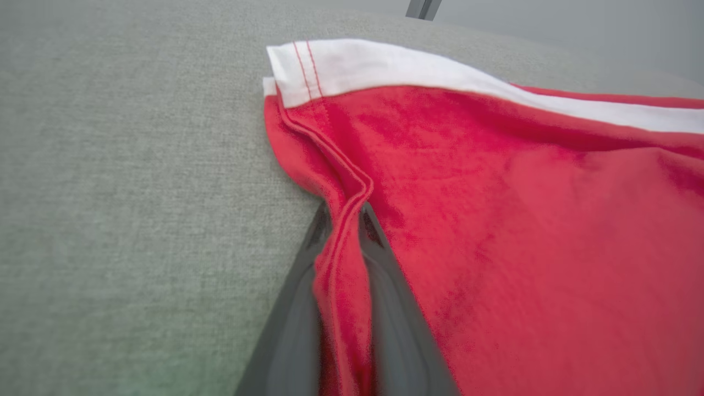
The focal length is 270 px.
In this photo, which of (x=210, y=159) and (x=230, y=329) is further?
(x=210, y=159)

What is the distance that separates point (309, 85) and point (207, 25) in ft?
0.361

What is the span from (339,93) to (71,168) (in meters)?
0.106

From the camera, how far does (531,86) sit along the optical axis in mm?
196

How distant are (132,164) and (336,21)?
17.3cm

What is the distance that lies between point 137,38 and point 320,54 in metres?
0.118

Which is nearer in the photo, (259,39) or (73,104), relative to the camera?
(73,104)

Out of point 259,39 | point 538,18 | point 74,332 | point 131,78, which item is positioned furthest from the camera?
point 538,18

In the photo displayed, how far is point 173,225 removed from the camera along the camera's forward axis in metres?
0.089

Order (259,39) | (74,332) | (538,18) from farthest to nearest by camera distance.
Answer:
(538,18), (259,39), (74,332)

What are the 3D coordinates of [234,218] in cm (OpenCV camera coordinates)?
(-4.1, 1.0, 9.4)

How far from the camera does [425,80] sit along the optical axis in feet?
0.372

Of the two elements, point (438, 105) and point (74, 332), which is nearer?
point (74, 332)

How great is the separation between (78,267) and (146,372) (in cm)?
3.9

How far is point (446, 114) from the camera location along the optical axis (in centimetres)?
11.9

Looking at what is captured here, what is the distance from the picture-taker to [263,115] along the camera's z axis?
0.117m

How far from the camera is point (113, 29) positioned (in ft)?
0.488

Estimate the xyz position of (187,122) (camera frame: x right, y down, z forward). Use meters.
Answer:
(-0.071, -0.030, 0.115)

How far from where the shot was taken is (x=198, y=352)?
72 millimetres

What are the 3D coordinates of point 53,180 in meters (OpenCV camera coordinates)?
(-0.106, -0.004, 0.091)

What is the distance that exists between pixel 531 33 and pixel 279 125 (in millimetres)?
675

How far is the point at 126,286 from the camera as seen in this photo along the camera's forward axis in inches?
3.04

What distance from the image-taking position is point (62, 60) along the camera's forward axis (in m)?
0.126
